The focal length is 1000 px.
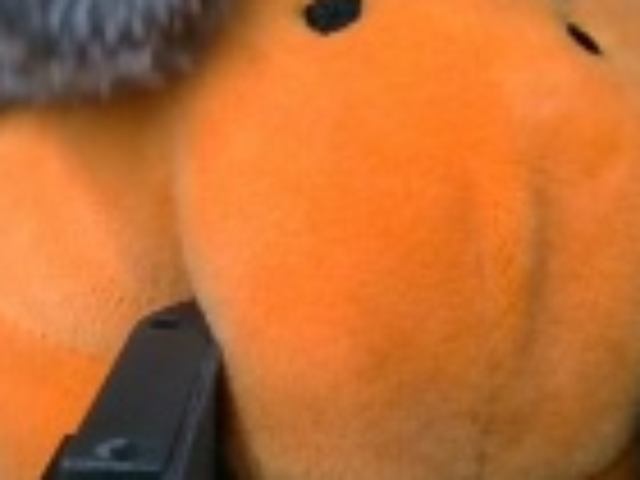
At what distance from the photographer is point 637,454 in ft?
0.28

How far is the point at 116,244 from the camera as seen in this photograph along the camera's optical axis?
9.1cm

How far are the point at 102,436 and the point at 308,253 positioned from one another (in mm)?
21

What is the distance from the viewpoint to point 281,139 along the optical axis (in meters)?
0.08

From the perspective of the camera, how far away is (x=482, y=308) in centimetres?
7.7

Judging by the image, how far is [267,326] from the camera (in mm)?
78

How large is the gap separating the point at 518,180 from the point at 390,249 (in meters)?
0.01

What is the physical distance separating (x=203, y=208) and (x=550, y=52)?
0.102ft

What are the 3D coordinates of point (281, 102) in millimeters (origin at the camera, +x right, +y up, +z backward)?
(-3, 11, -81)

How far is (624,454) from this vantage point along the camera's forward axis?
3.33 inches

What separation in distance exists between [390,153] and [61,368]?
3.8 centimetres

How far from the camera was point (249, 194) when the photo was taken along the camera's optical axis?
0.263 feet

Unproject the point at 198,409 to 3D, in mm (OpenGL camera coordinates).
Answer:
(-9, -13, -74)

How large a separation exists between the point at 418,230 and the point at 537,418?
18mm

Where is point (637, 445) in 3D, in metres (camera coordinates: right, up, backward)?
(0.028, -0.018, -0.086)

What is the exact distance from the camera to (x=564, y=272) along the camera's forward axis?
7.9 centimetres

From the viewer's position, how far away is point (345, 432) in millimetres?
78
